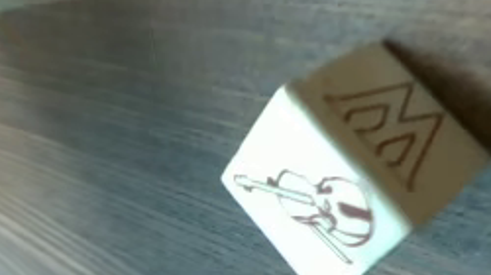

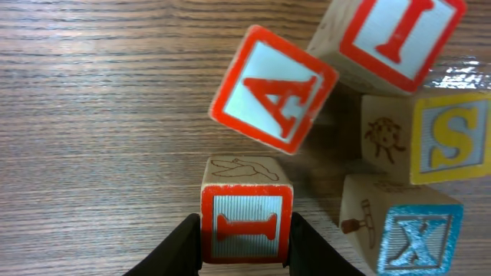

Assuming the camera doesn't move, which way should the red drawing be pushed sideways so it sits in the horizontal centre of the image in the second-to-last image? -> Left
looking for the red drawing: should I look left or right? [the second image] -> Right
